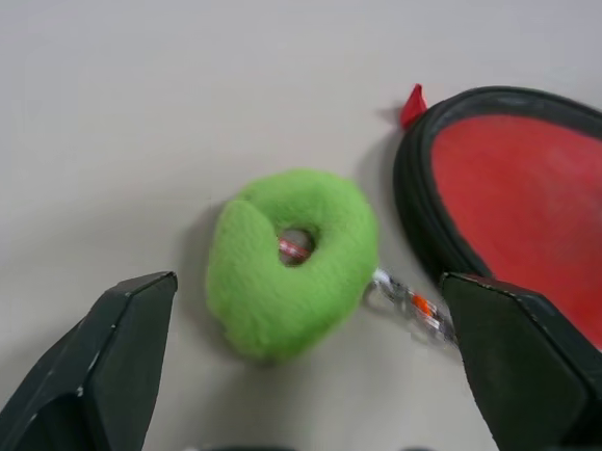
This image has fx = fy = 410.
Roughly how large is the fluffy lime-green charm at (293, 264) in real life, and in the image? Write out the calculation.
Physical size ≈ 5.8 cm
Edge pixels: (209, 264), (376, 264)
Size in the image = 376 - 209 = 167 px
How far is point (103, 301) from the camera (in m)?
0.075
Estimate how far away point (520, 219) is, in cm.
18.1
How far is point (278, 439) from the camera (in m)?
0.118
